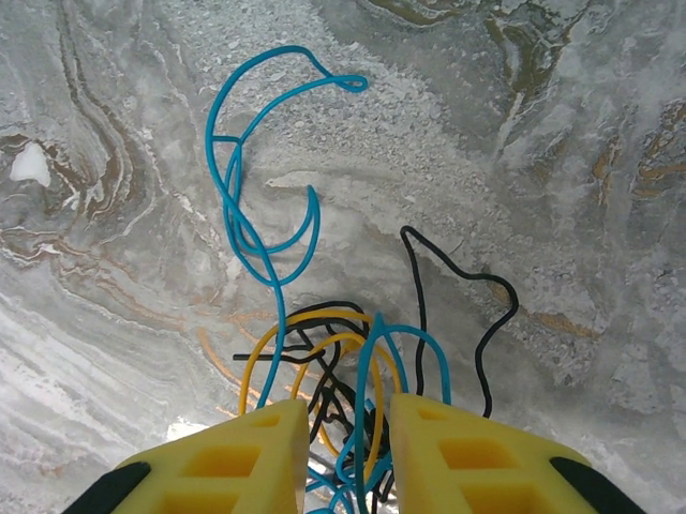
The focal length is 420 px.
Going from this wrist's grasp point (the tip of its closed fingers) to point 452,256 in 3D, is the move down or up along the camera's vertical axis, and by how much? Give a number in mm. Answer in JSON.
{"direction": "up", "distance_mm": 36}

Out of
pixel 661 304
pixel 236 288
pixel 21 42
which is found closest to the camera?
pixel 661 304

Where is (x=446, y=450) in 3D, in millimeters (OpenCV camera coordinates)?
(17, 33, 71)

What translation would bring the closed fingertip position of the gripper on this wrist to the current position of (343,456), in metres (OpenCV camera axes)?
(-0.001, 0.027, 0.038)

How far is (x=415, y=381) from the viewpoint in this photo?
0.453 feet

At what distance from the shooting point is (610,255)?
0.126 metres

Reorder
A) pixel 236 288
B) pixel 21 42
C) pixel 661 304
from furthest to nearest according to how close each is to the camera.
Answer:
pixel 21 42 → pixel 236 288 → pixel 661 304

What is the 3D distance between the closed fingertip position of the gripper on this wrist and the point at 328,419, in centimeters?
5.1

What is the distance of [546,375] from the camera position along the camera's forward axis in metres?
0.129

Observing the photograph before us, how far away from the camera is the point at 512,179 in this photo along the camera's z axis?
13.3 centimetres

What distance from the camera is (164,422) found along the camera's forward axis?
6.22 inches

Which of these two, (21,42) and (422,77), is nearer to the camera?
(422,77)

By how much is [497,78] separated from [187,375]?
0.496 feet

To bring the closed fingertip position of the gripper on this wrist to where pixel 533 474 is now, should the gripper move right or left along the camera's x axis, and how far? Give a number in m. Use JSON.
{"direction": "right", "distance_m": 0.026}

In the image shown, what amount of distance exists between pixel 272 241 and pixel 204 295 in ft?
0.110

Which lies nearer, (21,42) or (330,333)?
(330,333)

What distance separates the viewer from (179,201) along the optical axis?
0.525 feet

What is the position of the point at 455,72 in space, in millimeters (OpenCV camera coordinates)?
(37, -62, 138)

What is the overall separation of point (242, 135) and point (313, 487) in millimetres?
128

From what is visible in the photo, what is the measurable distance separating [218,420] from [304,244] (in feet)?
0.237

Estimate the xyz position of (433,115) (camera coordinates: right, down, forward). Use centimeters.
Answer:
(3.0, -4.8, 14.0)

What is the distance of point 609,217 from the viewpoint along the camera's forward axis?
12.7 centimetres

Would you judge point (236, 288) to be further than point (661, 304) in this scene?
Yes

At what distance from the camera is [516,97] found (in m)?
0.134

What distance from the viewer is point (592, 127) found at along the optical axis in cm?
12.8

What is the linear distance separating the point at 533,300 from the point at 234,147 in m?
0.117

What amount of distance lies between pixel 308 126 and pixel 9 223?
138mm
